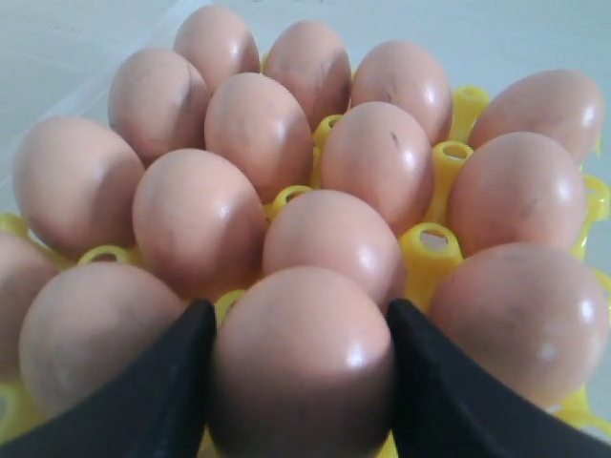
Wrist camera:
depth check: point 31,283 vs point 424,381, which is farther
Reply in plain English. Answer: Farther: point 31,283
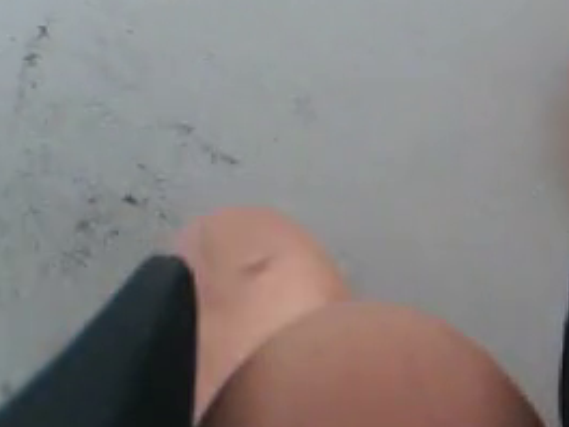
depth check: point 559,238 vs point 391,425, which is farther
Reply in plain English. Answer: Farther: point 559,238
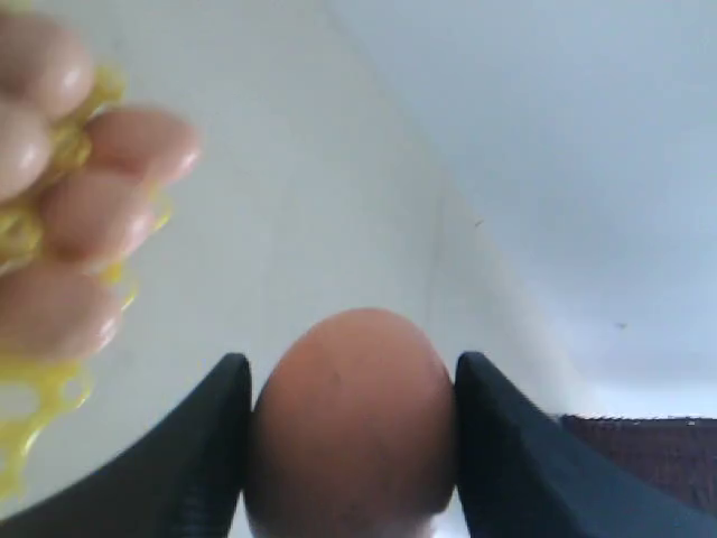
depth check: the brown egg @ 352,425 vs point 469,101, which is farther
Reply in plain English. Answer: Farther: point 469,101
